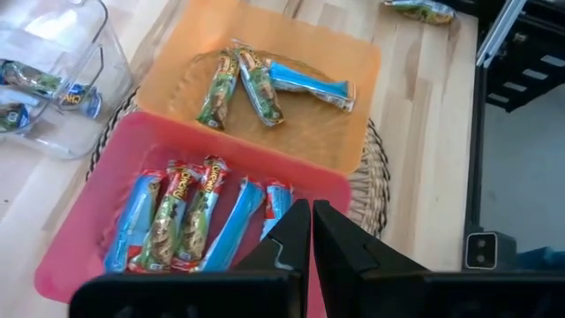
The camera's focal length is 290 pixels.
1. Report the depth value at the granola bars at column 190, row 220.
12.3 inches.
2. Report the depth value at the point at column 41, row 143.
13.7 inches.
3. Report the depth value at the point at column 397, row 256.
2.5 inches.
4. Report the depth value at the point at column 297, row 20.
17.4 inches.
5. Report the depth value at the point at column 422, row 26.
19.2 inches.
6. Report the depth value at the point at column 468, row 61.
18.7 inches.
